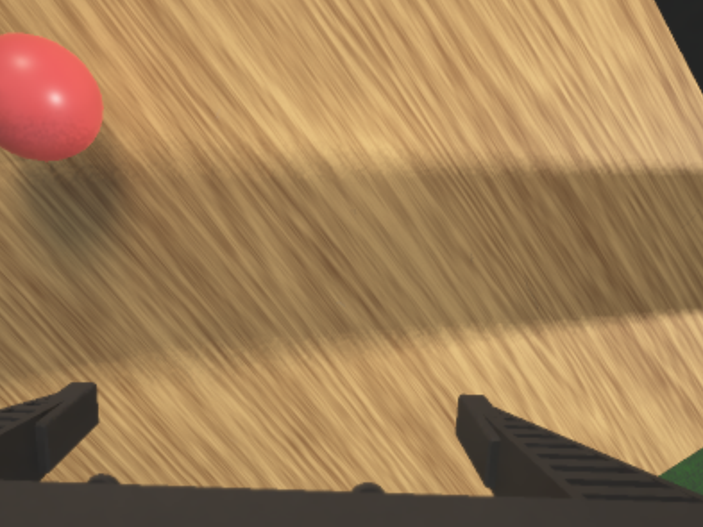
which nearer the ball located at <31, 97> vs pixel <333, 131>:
the ball located at <31, 97>
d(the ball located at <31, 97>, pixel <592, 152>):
20.4 centimeters
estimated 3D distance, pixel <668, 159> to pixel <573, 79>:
5.3 centimeters
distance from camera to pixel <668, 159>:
18.9 centimeters
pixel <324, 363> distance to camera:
18.5 centimeters
